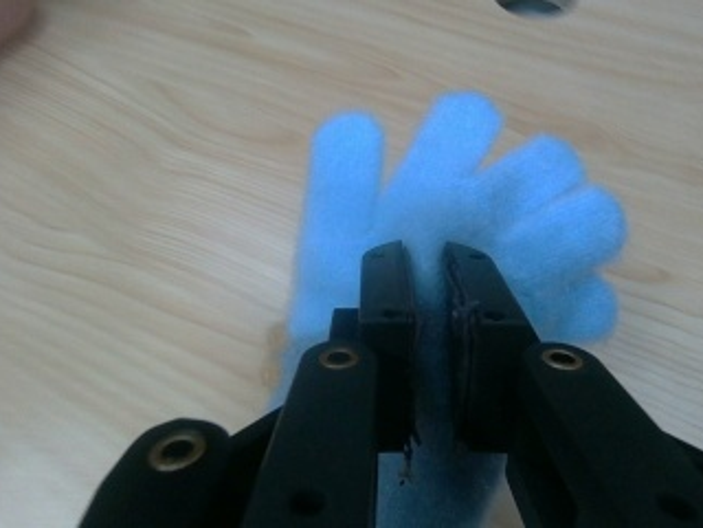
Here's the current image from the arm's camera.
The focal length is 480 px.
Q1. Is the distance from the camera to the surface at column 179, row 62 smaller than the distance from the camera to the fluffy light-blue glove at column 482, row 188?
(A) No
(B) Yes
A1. (A) No

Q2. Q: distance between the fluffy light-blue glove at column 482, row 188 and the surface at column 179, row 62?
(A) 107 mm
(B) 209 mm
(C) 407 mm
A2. (B) 209 mm

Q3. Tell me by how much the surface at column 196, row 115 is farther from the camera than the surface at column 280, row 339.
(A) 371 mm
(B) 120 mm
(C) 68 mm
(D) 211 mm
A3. (C) 68 mm

